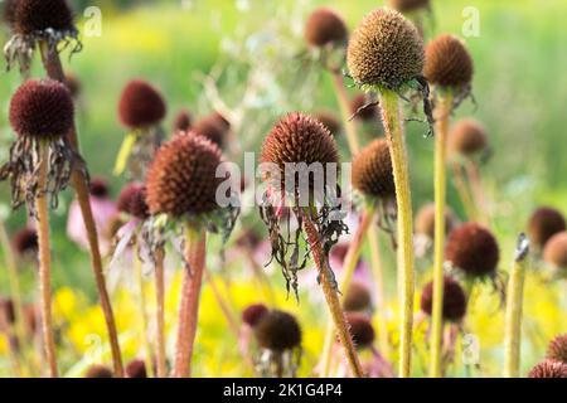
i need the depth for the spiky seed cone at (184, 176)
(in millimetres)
Close to 526 millimetres.

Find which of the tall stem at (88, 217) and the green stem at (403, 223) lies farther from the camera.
The tall stem is farther.

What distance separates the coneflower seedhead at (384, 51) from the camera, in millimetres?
That's 540 millimetres.

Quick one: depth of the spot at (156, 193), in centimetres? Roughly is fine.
The depth is 53 centimetres.

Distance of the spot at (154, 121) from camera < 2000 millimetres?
yes

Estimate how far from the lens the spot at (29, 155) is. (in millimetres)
Depth: 620 millimetres.

